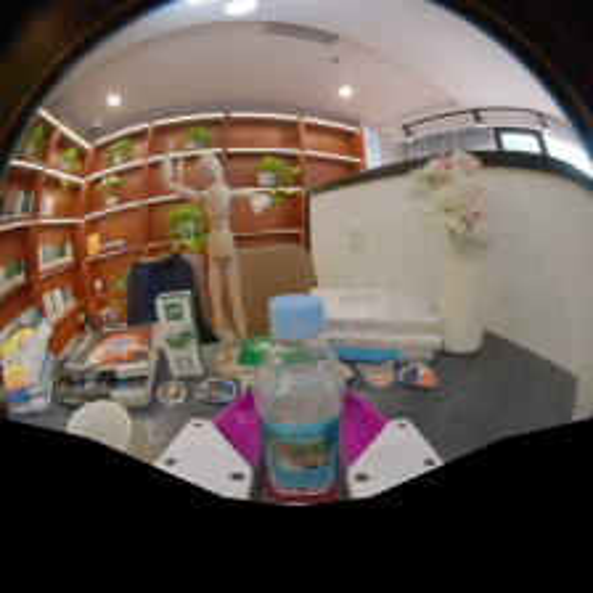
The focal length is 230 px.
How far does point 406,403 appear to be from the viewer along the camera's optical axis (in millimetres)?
250

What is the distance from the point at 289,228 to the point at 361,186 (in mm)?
1626

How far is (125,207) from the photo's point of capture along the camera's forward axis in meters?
1.68

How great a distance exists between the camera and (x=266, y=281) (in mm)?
938

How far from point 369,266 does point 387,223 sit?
7.18 inches

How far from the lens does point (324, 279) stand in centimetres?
117.0

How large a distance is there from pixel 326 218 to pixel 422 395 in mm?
947

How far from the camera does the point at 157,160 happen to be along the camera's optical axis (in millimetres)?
1607

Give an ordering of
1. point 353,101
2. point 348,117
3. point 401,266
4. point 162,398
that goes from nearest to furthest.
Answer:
1. point 162,398
2. point 401,266
3. point 353,101
4. point 348,117

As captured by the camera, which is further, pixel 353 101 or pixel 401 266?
pixel 353 101

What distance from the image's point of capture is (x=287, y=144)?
215.7 centimetres

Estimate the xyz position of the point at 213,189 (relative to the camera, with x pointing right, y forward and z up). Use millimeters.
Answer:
(-112, 269, 140)

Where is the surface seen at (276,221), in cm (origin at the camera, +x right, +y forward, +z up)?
(-22.4, 233.5, 77.7)

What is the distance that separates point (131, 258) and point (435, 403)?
2620mm

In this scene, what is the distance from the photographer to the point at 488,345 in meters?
0.35

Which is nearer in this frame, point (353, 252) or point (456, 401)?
point (456, 401)

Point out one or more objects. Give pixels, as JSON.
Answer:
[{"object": "clear plastic water bottle", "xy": [300, 411]}, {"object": "grey table", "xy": [491, 398]}, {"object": "white cup", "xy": [99, 424]}]

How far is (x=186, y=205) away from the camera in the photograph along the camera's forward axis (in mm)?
1995
